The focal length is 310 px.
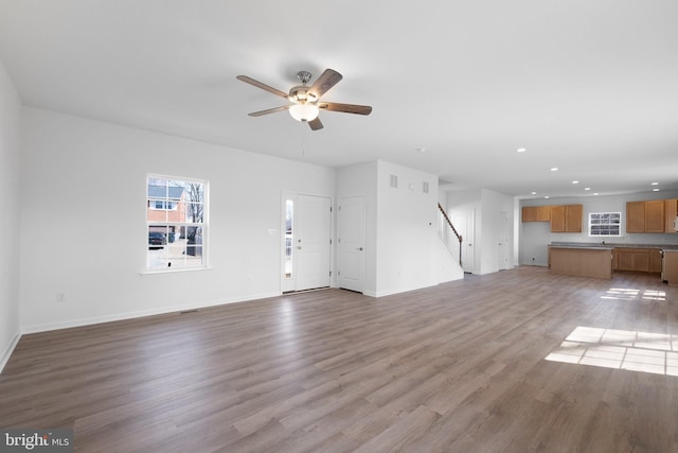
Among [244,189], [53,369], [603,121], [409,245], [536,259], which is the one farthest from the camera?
[536,259]

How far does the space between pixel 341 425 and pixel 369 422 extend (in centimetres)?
20

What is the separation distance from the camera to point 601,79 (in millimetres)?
2873

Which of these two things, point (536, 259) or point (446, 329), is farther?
point (536, 259)

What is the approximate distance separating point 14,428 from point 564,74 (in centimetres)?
514

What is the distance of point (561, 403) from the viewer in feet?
8.02

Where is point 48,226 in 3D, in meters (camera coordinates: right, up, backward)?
(-3.77, 0.00, -3.96)

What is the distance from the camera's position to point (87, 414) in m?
2.22

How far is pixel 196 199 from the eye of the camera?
5.31m

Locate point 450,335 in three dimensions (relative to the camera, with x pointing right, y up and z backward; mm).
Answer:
(1460, -1425, -3992)

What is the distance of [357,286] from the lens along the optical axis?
6.71m

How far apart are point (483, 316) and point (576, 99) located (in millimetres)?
3263

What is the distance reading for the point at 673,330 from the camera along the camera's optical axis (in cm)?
433

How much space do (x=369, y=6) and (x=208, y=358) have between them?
3.44 m

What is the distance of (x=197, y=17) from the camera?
2.14 metres

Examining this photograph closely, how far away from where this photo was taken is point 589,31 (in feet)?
7.20

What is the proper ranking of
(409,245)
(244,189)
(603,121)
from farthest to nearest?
(409,245) → (244,189) → (603,121)

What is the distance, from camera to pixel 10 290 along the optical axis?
3322mm

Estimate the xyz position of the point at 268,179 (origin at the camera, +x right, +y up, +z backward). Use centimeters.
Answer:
(-141, 93, -611)

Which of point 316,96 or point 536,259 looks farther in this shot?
point 536,259

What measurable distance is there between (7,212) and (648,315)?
29.5 feet

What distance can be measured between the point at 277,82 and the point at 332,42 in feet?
2.82
